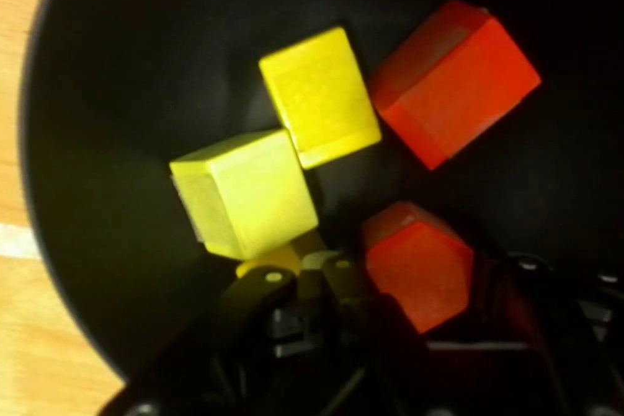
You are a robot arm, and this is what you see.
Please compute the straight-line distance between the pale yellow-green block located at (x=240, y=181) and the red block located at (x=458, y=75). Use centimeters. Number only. 7.3
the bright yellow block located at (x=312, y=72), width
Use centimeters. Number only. 3.0
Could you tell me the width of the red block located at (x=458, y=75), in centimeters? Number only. 4.2
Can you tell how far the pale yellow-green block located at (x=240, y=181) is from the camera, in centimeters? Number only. 14.2
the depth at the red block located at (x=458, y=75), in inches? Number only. 5.3
